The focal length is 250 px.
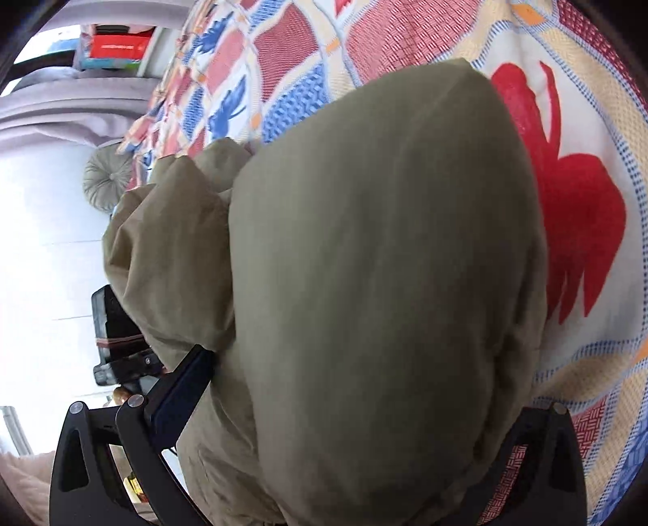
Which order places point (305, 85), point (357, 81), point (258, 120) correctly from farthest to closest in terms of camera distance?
point (258, 120) → point (305, 85) → point (357, 81)

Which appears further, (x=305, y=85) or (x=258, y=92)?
(x=258, y=92)

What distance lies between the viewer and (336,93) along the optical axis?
5.27 inches

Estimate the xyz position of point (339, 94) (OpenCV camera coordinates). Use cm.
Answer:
(1.5, -12.0, 13.1)

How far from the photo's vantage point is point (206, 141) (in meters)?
0.352

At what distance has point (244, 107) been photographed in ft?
0.791

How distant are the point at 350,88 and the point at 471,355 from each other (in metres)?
0.158

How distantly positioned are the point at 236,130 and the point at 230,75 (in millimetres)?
144

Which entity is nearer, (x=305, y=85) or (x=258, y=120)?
(x=305, y=85)

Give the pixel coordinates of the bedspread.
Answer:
(587, 202)

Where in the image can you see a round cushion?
[107, 178]

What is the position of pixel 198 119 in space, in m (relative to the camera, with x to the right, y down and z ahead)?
(-0.241, -0.319, 0.388)

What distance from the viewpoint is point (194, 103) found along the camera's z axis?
384 millimetres

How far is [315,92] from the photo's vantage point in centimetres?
15.0

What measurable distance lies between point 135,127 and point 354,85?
3.363 ft

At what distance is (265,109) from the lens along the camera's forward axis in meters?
0.206

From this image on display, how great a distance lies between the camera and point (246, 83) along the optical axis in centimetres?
24.2

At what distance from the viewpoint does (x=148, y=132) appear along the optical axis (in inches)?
25.00

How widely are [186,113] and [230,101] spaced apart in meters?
0.238
